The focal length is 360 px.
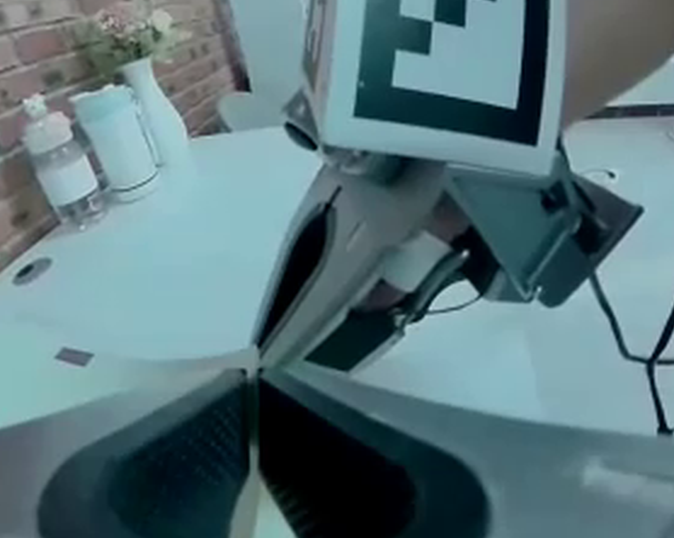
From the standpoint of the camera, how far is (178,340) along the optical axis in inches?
10.99

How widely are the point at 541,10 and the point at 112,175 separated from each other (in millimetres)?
544

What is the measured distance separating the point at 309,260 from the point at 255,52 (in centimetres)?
113.3

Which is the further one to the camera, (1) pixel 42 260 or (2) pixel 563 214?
(1) pixel 42 260

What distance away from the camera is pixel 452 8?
0.285 feet

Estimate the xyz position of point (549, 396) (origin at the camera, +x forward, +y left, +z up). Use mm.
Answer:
(222, -130, -80)

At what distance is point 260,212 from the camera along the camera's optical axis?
1.383 ft

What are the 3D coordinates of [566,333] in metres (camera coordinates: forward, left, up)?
(0.255, -0.160, -0.049)

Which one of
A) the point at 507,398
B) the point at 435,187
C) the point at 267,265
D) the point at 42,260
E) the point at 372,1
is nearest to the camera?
the point at 372,1

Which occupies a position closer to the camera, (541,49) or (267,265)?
(541,49)

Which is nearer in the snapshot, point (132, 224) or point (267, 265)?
point (267, 265)

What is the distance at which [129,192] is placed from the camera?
482 millimetres

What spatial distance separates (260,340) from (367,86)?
0.393 feet

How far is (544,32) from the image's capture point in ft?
0.31

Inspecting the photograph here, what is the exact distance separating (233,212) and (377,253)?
1.111 ft

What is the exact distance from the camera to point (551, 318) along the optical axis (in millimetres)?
266

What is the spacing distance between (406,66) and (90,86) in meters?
0.69

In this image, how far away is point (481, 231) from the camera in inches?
4.69

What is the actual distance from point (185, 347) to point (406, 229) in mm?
220

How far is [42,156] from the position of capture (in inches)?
14.38

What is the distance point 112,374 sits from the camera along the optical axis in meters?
0.25

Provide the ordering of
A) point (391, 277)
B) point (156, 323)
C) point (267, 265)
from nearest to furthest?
point (391, 277), point (156, 323), point (267, 265)

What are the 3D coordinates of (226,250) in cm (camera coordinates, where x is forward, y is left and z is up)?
(36.9, 11.3, 1.7)
